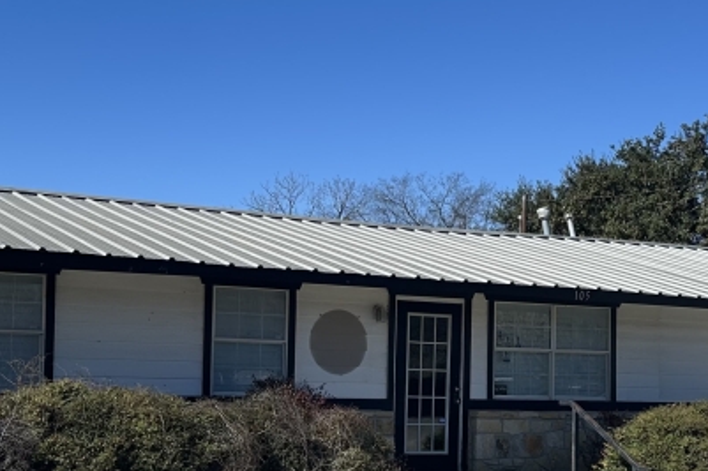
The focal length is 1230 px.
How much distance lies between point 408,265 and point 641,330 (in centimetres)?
377

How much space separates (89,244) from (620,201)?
998 inches

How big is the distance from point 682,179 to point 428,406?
21.9 meters

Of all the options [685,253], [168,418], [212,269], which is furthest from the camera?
[685,253]

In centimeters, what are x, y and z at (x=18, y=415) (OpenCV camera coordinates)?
(-275, 148, 1006)

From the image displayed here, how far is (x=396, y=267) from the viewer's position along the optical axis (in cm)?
1455

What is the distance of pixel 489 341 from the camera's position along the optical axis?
15.3 meters

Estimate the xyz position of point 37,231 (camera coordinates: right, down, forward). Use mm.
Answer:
(-3356, -23, 13226)

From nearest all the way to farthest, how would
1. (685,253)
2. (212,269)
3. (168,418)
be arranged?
(168,418), (212,269), (685,253)

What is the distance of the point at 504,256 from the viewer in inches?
681

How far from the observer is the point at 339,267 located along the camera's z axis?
1384cm

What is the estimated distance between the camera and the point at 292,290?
46.2 ft

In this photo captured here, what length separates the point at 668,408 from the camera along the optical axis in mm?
14521

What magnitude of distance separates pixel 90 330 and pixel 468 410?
4723 millimetres

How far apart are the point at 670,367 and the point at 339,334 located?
16.8 feet

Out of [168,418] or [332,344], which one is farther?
[332,344]

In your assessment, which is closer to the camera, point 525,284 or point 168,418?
point 168,418

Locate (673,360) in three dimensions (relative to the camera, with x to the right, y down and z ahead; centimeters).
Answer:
(442, 173, 1674)

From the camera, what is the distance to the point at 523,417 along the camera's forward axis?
1516cm

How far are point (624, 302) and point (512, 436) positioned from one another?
2.20 meters

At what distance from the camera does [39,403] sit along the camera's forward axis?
10.3 m

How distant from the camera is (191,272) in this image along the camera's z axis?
12.9m

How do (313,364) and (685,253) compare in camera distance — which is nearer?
(313,364)
